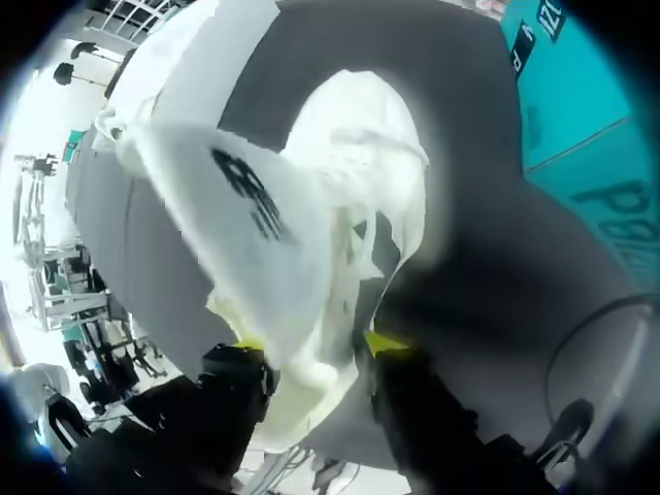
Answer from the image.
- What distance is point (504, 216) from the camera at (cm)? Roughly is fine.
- 14 cm or so.
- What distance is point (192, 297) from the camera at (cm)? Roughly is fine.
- 25 cm or so.
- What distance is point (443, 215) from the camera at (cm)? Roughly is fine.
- 16 cm or so.
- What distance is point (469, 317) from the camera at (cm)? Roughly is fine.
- 16 cm or so.
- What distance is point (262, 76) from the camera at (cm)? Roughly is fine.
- 20 cm or so.
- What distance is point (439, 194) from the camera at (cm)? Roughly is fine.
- 16 cm or so.
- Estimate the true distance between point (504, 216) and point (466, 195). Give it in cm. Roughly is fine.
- roughly 4 cm
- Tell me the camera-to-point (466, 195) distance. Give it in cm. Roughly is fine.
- Looks like 15 cm.
